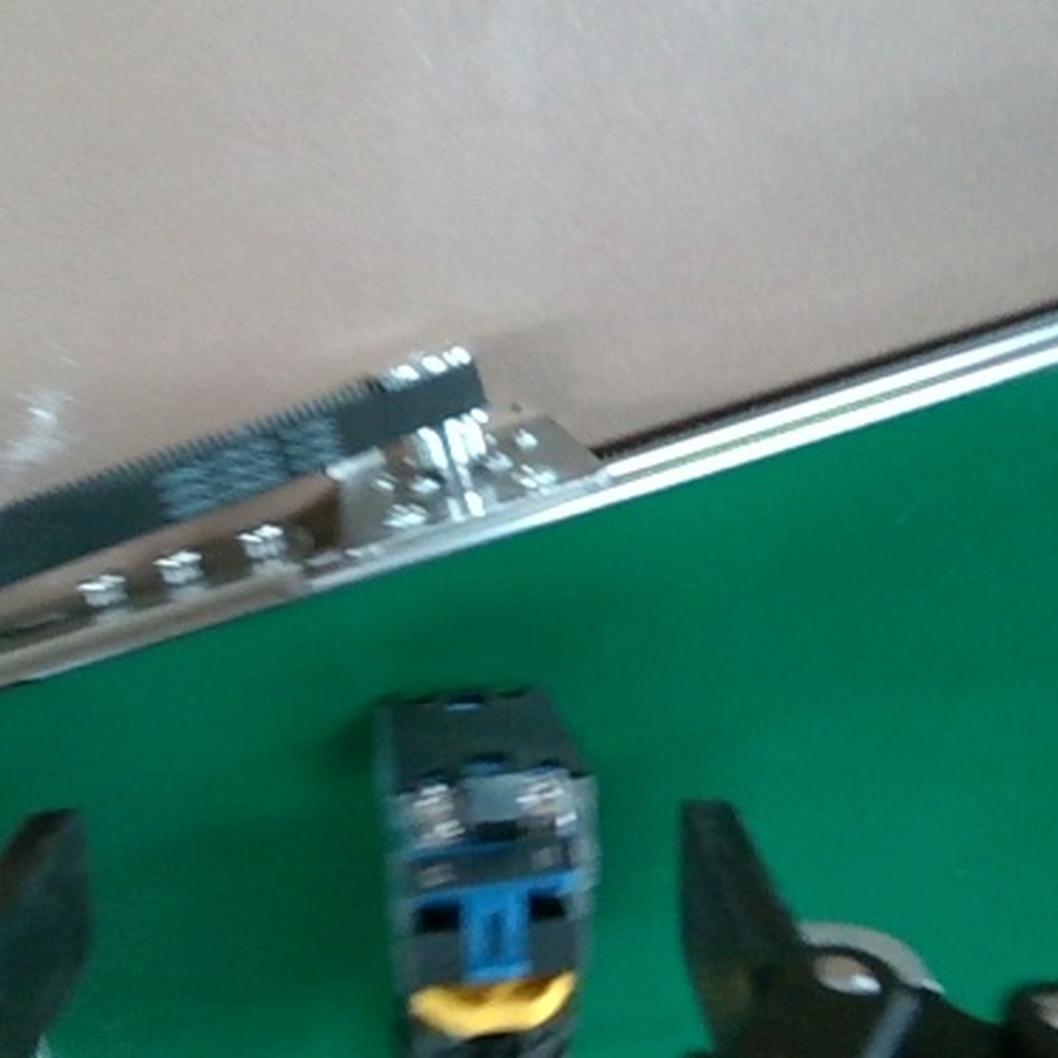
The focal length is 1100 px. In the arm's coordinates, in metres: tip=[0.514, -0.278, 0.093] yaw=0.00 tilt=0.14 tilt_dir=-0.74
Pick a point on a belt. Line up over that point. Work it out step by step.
Belt: at (171, 492)
Spot straight below the gripper: (386, 819)
Gap right in the picture: about -0.035 m
Gap up in the picture: about 0.044 m
Picture right, in the arm's axes = (cos(yaw), sin(yaw)) = (cos(0.00), sin(0.00)) = (1.000, 0.000)
Picture up, in the arm's axes = (-sin(yaw), cos(yaw)) = (0.000, 1.000)
Move = gap right * picture right + gap up * picture up = -0.035 * (1.000, 0.000) + 0.044 * (0.000, 1.000) = (-0.035, 0.044) m
Target = tip + move = (0.514, -0.278) + (-0.035, 0.044) = (0.479, -0.234) m
Distance to move = sqrt((-0.035)^2 + 0.044^2) = 0.056 m
Lined up before moving (within 0.02 m)? 0.056 >= 0.02, so no
